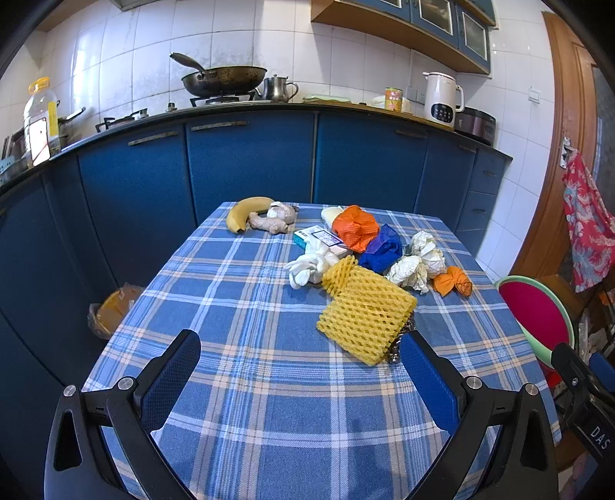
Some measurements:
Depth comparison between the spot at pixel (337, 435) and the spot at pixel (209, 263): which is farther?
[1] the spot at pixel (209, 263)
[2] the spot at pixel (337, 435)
1
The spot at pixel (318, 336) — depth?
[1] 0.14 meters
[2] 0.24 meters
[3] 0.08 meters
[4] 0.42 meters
2
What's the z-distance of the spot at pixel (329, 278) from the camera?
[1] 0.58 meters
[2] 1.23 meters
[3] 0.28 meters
3
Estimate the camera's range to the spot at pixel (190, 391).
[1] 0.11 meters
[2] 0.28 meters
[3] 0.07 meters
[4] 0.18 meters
4
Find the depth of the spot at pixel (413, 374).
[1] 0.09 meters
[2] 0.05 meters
1
